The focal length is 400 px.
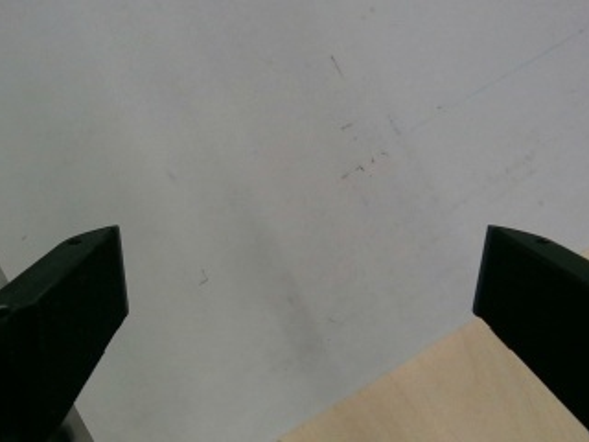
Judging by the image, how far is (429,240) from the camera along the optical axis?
25.7 cm

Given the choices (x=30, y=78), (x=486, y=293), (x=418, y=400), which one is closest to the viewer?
(x=486, y=293)

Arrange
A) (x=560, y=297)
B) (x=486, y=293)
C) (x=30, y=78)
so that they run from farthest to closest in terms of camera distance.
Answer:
(x=30, y=78) → (x=486, y=293) → (x=560, y=297)

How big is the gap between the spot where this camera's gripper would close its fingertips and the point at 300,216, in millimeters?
135

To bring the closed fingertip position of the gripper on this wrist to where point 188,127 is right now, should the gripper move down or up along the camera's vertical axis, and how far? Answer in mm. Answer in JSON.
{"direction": "up", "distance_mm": 64}

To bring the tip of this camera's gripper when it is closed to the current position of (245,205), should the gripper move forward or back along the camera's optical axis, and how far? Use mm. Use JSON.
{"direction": "forward", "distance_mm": 130}

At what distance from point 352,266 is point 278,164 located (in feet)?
0.25

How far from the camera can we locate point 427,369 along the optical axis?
264mm

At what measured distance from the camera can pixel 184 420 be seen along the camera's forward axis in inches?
9.08

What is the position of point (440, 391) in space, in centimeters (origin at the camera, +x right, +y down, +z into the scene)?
(9.4, 11.0, 26.6)

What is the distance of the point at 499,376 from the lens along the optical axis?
0.27 metres

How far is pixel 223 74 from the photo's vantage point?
246 millimetres

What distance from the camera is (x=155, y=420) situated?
22.8 centimetres

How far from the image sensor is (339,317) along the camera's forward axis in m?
0.25

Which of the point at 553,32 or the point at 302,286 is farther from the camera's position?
the point at 553,32

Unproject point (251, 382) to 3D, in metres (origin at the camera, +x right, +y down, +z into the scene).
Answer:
(-0.026, 0.096, 0.237)

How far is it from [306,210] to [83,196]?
0.14 m

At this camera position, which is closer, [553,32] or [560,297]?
[560,297]

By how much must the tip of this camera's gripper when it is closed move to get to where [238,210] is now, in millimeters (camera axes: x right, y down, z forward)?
(-35, -13, 129)

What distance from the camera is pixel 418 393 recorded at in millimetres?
263

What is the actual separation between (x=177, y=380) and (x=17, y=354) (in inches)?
7.53

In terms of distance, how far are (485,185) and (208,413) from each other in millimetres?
221

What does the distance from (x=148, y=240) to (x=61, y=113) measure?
3.70 inches

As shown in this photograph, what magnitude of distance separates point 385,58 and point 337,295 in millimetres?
154

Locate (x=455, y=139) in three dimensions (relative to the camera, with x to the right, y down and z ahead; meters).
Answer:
(0.102, -0.052, 0.263)

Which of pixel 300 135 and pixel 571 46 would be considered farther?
pixel 571 46

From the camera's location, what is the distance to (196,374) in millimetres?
233
